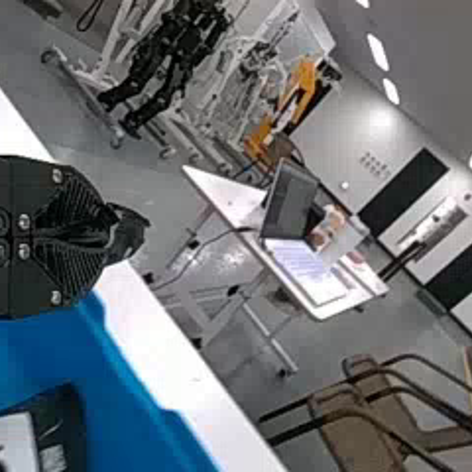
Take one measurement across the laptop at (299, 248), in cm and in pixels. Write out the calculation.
Real span ≈ 38.0 cm
Edges: (277, 167), (314, 304)
Span in the image = √((314 − 277)² + (304 − 167)²) = 142 px
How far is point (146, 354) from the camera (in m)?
0.427
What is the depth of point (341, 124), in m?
8.308
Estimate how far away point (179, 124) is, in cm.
476.7
